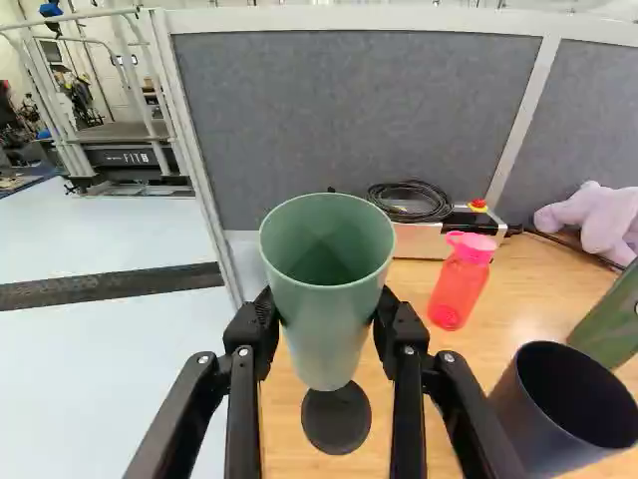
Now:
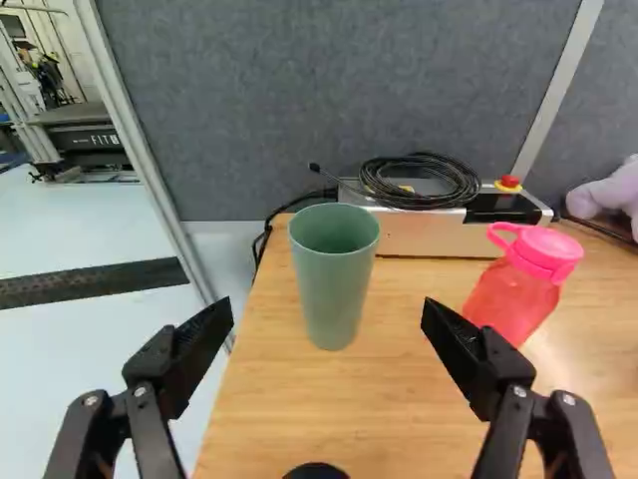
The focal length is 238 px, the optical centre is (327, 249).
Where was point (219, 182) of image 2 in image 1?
[256, 200]
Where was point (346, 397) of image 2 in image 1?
hidden
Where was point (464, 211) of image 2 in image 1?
[440, 224]
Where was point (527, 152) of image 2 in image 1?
[498, 179]
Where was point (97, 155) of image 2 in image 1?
[126, 171]
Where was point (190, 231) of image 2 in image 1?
[228, 238]
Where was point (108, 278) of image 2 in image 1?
[140, 281]
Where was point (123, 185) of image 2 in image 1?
[151, 198]
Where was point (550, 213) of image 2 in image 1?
[505, 226]
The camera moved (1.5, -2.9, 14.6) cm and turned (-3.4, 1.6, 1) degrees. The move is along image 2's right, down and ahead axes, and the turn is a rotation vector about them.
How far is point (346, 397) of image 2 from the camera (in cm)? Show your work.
In image 1: hidden, so can't triangulate
Depth ~ 25.8 cm
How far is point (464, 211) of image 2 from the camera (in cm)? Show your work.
In image 1: (440, 224)
Lens distortion: small
Without the rotation = (440, 224) rotated by (3.4, -1.6, -1) degrees = (432, 208)
Parallax in x = 432 - 464 = -32 px
Pixels from centre = 432 - 327 = 105 px
Depth = (focal length * move right - pixels from centre * move ahead) / parallax = (238 * 1.5 - 105 * 14.6) / (-32) = (357 - 1533) / (-32) = -1176 / (-32) = 36.8 cm
